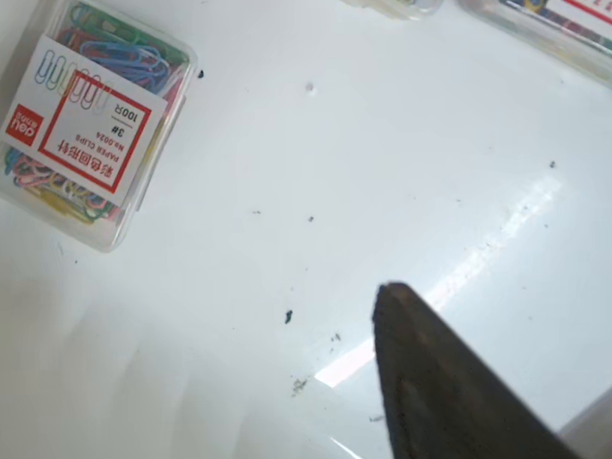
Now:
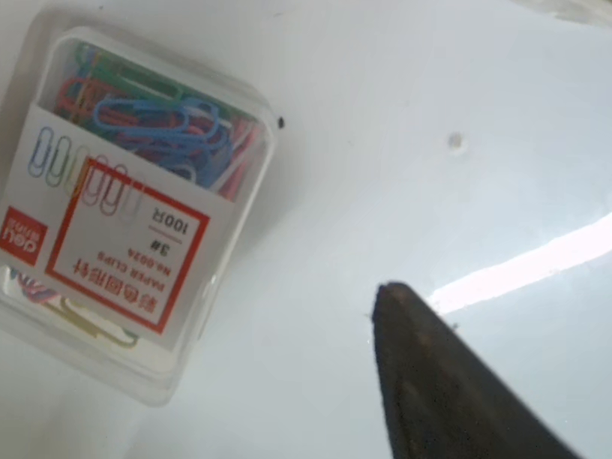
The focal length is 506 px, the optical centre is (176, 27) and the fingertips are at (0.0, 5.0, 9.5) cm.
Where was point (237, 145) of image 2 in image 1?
[172, 76]
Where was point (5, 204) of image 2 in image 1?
[15, 103]
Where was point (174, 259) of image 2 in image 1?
[126, 139]
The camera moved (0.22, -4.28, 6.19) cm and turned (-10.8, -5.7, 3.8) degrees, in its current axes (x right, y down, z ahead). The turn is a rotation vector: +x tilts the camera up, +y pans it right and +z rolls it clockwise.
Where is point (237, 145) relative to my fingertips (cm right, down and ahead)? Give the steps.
In image 1: (172, 76)
Lens distortion: small
Corrected for the turn = (172, 76) rotated by (10.8, 5.7, -3.8) degrees = (223, -21)
Shift in y = -21 - 145 = -166 px
Pixels from centre = -21 - 27 = -48 px
Depth = (focal length * move down - pixels from centre * move ahead) / shift = (506 * (-4.28) - (-48) * 6.19) / (-166) = (-2165.68 - (-297.12)) / (-166) = -1868.56 / (-166) = 11.3 cm
Right of the camera = (x - centre x) * depth / focal length = (237 - 176) * 11.3 / 506 = 1.4 cm
Down from the camera = (y - centre y) * depth / focal length = (145 - 27) * 11.3 / 506 = 2.6 cm
Offset = (right, down, depth) - fingertips = (1.4, 2.6, 11.3) - (0.0, 5.0, 9.5) = (1.4, -2.4, 1.8) cm
Between the fingers? no
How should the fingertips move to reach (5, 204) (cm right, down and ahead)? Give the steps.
In image 1: (15, 103)
Lens distortion: small
Corrected for the turn = (15, 103) rotated by (10.8, 5.7, -3.8) degrees = (73, 15)
Shift in y = 15 - 204 = -189 px
Pixels from centre = 15 - 27 = -12 px
Depth = (focal length * move down - pixels from centre * move ahead) / shift = (506 * (-4.28) - (-12) * 6.19) / (-189) = (-2165.68 - (-74.28)) / (-189) = -2091.4 / (-189) = 11.1 cm
Right of the camera: about -3.8 cm
Down from the camera: about 3.6 cm
Offset = (right, down, depth) - fingertips = (-3.8, 3.6, 11.1) - (0.0, 5.0, 9.5) = (-3.8, -1.4, 1.6) cm
Between the fingers? no
